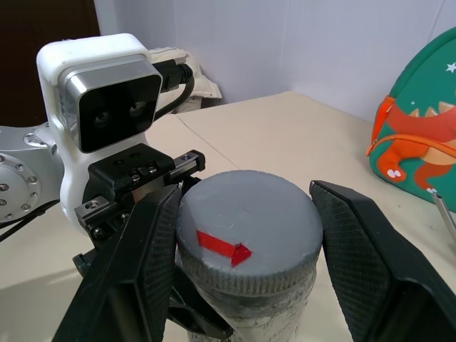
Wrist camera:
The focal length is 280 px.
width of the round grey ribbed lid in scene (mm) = 45
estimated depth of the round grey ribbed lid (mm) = 93
